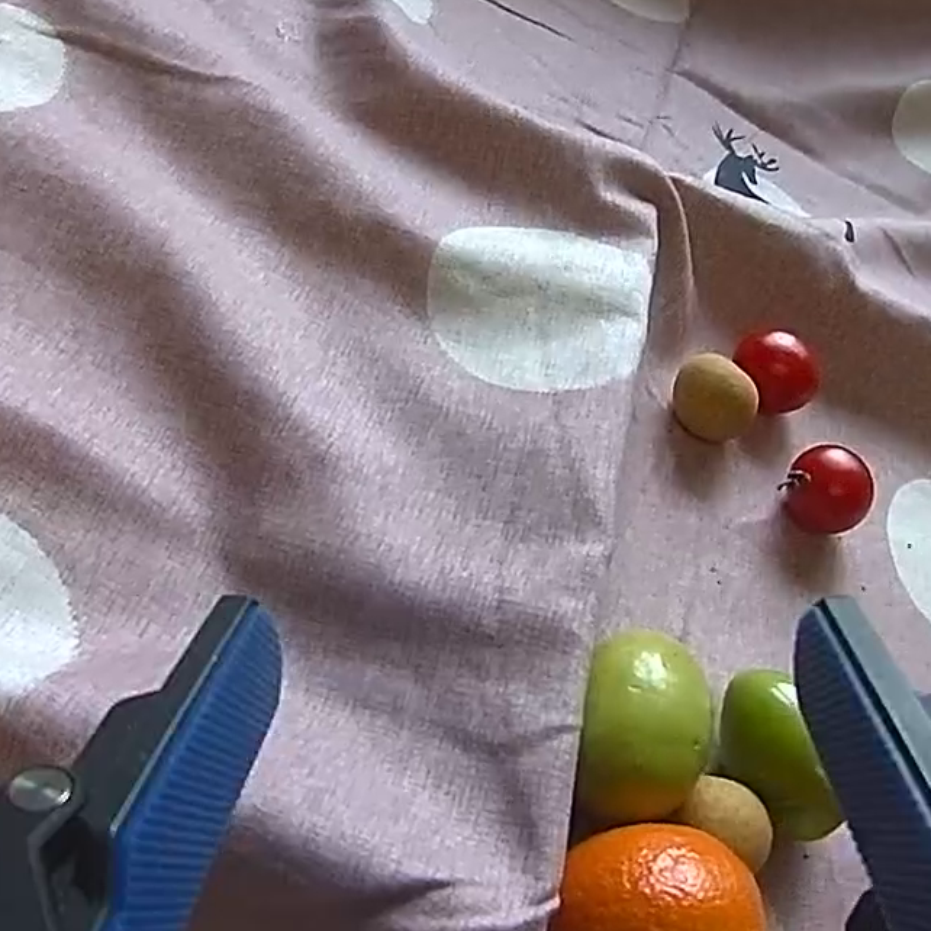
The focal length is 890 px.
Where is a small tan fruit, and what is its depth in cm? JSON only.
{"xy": [712, 393], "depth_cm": 26.5}
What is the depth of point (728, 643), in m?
0.232
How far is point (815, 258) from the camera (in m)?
0.315
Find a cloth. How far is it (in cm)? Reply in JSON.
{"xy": [261, 183], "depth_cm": 24.1}
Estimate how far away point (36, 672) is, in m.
0.133
